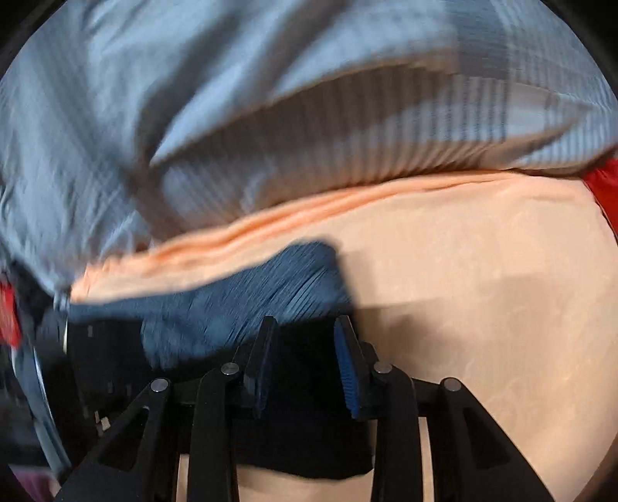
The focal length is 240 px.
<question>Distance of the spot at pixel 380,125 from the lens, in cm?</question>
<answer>Approximately 14.4 centimeters.</answer>
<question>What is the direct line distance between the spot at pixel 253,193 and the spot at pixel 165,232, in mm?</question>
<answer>roughly 118 millimeters</answer>
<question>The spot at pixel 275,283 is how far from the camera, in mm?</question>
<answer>Its depth is about 191 millimeters.</answer>
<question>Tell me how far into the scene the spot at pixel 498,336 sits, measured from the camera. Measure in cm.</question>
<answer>Somewhere near 13.7 centimeters.</answer>
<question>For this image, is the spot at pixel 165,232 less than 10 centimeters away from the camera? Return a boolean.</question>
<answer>false</answer>
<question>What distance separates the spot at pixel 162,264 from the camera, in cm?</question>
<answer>About 26.2 centimeters.</answer>
